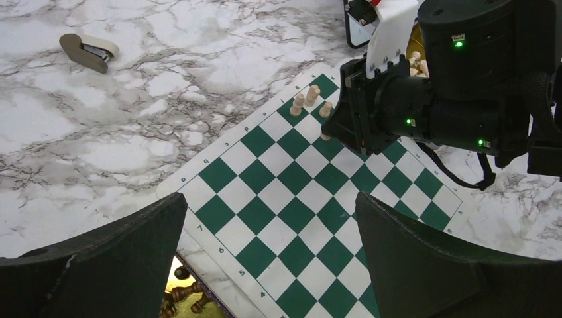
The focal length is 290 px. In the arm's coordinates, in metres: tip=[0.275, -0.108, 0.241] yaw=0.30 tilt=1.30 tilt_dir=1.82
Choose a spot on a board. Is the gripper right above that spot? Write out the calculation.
Board: at (270, 185)
Where the gripper would land: (246, 251)
Error right in the image ~ 0.029 m
Error up in the image ~ 0.086 m
Image right, in the arm's axes = (cos(yaw), sin(yaw)) = (cos(0.30), sin(0.30)) = (0.955, 0.296)
Image up, in the arm's axes = (-sin(yaw), cos(yaw)) = (-0.296, 0.955)
Move = error right * image right + error up * image up = 0.029 * (0.955, 0.296) + 0.086 * (-0.296, 0.955) = (0.002, 0.091) m
New position = tip + move = (0.275, -0.108) + (0.002, 0.091) = (0.277, -0.017) m
Length of the move = sqrt(0.002**2 + 0.091**2) = 0.091 m
Lined up (within 0.02 m)? 0.091 >= 0.02, so no
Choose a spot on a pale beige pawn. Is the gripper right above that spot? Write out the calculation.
Pale beige pawn: at (295, 110)
Where the gripper would land: (246, 251)
Error right in the image ~ 0.065 m
Error up in the image ~ 0.202 m
Image right, in the arm's axes = (cos(yaw), sin(yaw)) = (cos(0.30), sin(0.30)) = (0.955, 0.296)
Image up, in the arm's axes = (-sin(yaw), cos(yaw)) = (-0.296, 0.955)
Move = error right * image right + error up * image up = 0.065 * (0.955, 0.296) + 0.202 * (-0.296, 0.955) = (0.002, 0.212) m
New position = tip + move = (0.275, -0.108) + (0.002, 0.212) = (0.277, 0.104) m
Length of the move = sqrt(0.002**2 + 0.212**2) = 0.212 m
Lined up (within 0.02 m)? 0.212 >= 0.02, so no
